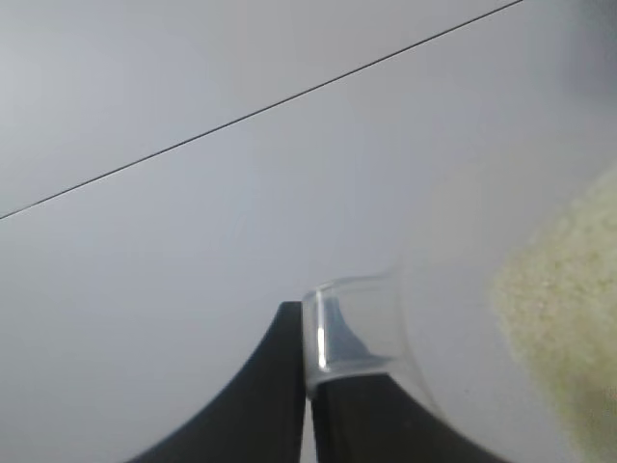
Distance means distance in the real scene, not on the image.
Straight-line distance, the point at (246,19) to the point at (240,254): 0.22 m.
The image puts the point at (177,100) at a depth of 0.44 m.
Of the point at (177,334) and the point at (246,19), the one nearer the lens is the point at (177,334).
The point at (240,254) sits 0.41 m from the camera.
